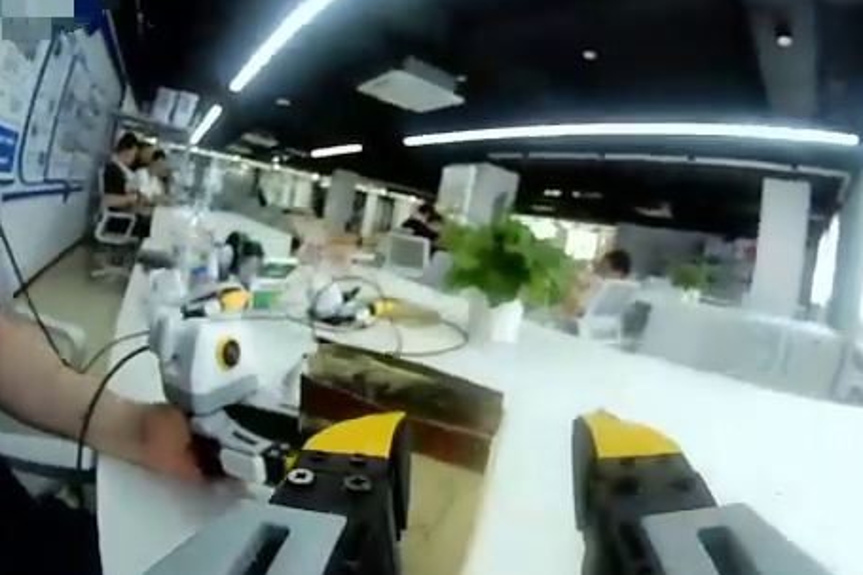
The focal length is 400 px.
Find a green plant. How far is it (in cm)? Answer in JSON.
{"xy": [501, 260], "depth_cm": 95.5}
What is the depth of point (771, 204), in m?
4.347
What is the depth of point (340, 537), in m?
0.054
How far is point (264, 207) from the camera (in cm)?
512.8
